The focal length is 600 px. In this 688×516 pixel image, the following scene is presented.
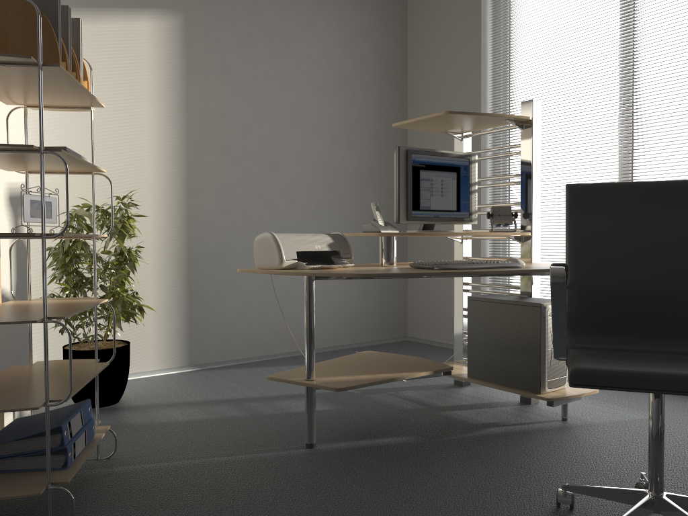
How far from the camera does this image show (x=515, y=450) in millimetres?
2413

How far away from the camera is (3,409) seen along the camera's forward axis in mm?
1681

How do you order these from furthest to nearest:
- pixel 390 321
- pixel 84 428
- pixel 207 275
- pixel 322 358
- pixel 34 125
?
pixel 390 321, pixel 322 358, pixel 207 275, pixel 34 125, pixel 84 428

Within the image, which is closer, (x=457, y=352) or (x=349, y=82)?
(x=457, y=352)

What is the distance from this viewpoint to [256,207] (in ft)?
13.8

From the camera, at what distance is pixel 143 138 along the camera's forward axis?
3.73 m

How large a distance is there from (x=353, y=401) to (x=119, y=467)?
127cm

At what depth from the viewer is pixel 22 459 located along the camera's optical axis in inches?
74.1

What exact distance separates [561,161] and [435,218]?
1.43 meters

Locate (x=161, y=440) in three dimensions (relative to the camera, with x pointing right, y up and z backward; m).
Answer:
(-0.78, -0.78, -2.56)

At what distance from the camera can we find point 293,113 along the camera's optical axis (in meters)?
4.37

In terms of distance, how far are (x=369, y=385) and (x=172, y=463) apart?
82cm

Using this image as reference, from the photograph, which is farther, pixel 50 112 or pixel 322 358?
pixel 322 358

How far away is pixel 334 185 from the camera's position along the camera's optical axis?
460 centimetres

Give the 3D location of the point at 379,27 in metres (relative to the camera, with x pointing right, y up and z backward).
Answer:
(0.29, 1.86, -4.83)

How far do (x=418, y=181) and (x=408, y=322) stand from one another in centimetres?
235

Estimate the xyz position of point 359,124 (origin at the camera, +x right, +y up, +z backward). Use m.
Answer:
(0.12, 1.06, -4.73)

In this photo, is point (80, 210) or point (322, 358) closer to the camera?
point (80, 210)

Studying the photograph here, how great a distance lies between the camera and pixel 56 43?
6.22 feet

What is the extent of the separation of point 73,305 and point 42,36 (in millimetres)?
891

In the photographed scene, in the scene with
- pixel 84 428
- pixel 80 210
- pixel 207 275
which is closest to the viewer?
pixel 84 428

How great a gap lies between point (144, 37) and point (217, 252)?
1.43 metres

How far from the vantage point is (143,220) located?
3.74 metres
